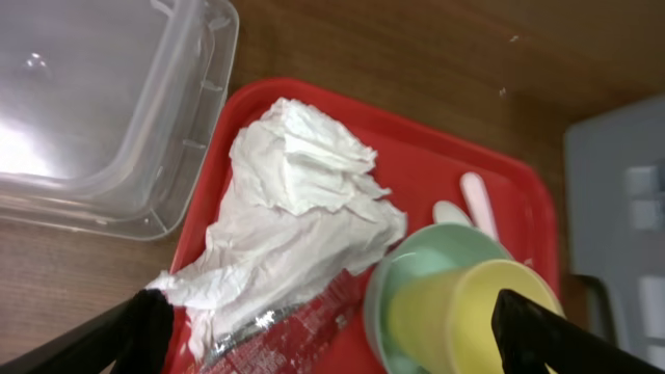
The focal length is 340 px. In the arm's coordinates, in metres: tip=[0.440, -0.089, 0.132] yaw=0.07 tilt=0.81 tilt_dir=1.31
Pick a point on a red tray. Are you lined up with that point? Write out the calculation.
Red tray: at (426, 157)
Going straight down, the gripper lands at: (266, 298)
Error right in the image: about 0.133 m
Error up in the image: about 0.117 m
Image right, in the arm's axes = (cos(yaw), sin(yaw)) = (cos(0.07), sin(0.07)) = (0.998, 0.070)
Image up, in the arm's axes = (-sin(yaw), cos(yaw)) = (-0.070, 0.998)
Move = error right * image right + error up * image up = 0.133 * (0.998, 0.070) + 0.117 * (-0.070, 0.998) = (0.125, 0.126) m
Goal = tip + move = (0.440, -0.089) + (0.125, 0.126) = (0.565, 0.037) m
Distance to move = sqrt(0.125^2 + 0.126^2) = 0.177 m
Lined up (within 0.02 m)? 0.177 >= 0.02, so no
